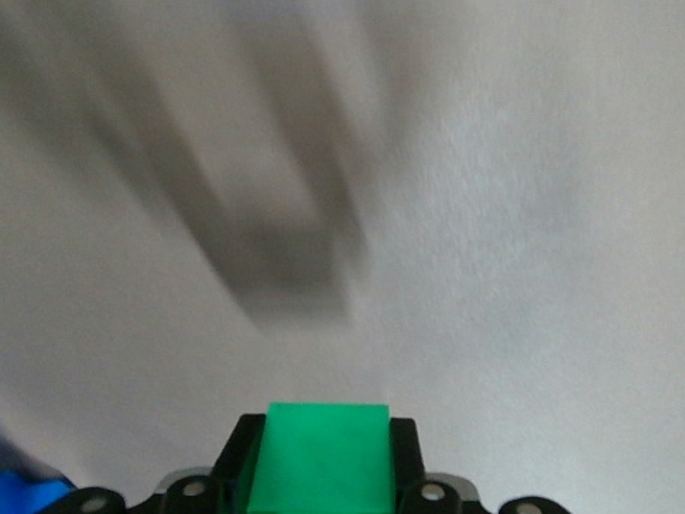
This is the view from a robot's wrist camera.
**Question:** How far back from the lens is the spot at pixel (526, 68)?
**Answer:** The depth is 13.4 cm.

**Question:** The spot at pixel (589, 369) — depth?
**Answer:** I'd say 19.8 cm.

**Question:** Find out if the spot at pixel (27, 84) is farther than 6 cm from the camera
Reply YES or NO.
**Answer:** YES

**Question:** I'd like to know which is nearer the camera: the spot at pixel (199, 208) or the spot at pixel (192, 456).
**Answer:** The spot at pixel (199, 208), by the look of it.

